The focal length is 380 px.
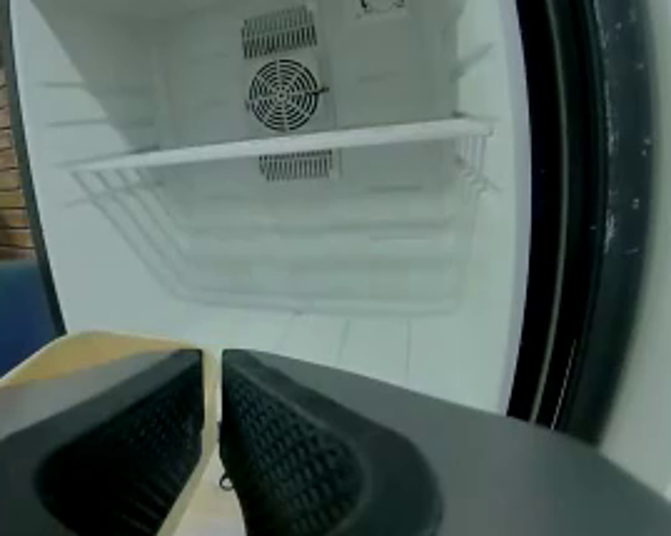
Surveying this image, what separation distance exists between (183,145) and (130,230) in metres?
0.136

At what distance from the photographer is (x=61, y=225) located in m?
0.300

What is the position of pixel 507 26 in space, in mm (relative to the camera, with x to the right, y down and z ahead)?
(98, -117, 174)

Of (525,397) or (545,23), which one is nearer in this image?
(545,23)

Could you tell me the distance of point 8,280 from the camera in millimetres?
584

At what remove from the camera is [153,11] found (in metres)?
0.355

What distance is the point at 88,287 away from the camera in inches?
13.57

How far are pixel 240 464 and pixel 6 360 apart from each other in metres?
0.796

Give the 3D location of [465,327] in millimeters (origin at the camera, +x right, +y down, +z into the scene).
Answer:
(125, 59, 386)

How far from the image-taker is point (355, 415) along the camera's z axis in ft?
0.274

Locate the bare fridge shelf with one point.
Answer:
(285,155)

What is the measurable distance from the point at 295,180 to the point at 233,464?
37.6 centimetres

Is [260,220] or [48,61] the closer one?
[48,61]

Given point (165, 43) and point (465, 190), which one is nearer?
point (465, 190)

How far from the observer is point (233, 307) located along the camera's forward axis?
49.6 centimetres

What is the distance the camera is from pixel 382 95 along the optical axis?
389 mm

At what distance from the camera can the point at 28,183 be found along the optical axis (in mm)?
267

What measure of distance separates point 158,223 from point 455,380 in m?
0.382
